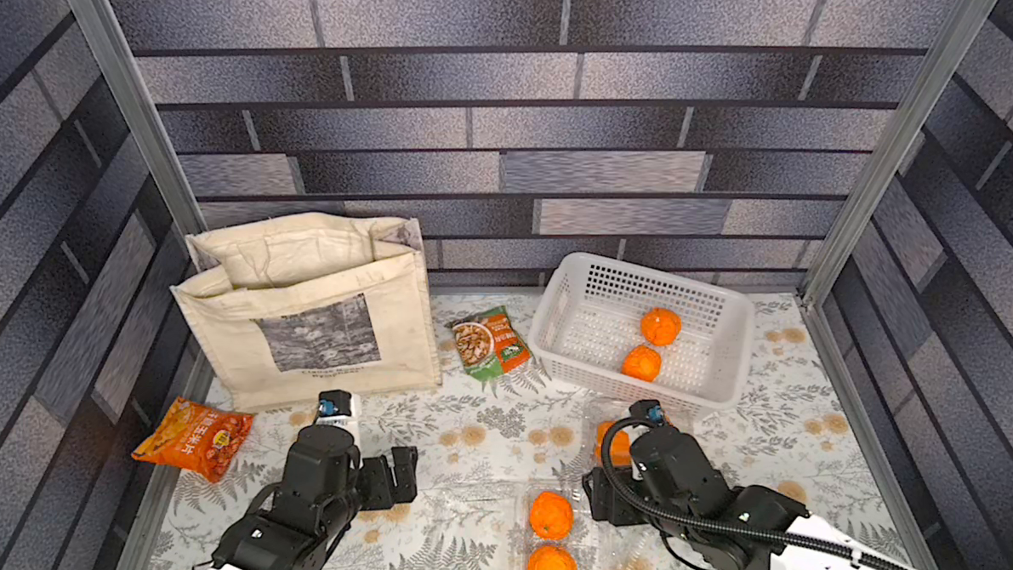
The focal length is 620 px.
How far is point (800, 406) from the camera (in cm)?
106.5
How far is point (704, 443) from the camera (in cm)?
101.6
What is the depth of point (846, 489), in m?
0.97
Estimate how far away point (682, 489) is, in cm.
61.7
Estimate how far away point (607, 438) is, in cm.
66.6
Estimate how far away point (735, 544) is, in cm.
56.8
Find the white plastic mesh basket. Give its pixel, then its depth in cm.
(706, 367), 111.5 cm
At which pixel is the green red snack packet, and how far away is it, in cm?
(495, 354), 112.6 cm
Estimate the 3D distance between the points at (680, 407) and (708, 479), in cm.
38.8
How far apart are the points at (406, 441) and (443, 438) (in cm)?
6.1
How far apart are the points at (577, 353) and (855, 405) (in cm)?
51.2
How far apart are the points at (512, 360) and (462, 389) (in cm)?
10.8
